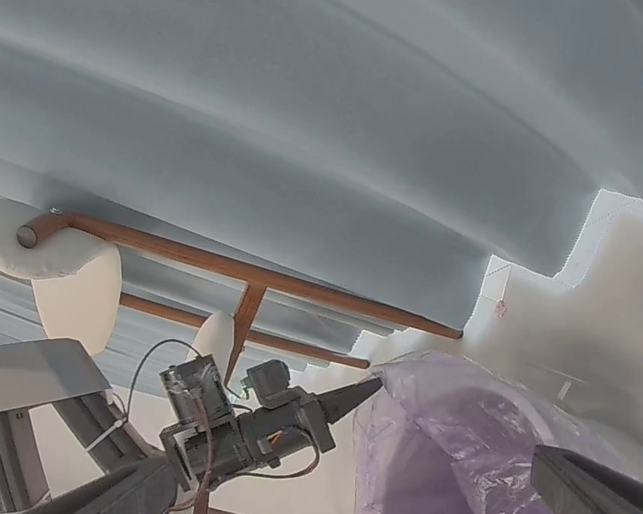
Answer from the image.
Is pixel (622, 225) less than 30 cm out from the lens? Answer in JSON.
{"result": false}
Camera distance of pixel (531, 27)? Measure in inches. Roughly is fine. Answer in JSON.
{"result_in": 9}
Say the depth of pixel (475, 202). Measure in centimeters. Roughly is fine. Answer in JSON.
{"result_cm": 44}
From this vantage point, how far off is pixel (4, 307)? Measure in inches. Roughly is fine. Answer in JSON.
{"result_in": 49}
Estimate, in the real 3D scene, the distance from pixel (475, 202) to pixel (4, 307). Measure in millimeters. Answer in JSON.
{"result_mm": 1610}
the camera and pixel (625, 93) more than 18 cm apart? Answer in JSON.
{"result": true}
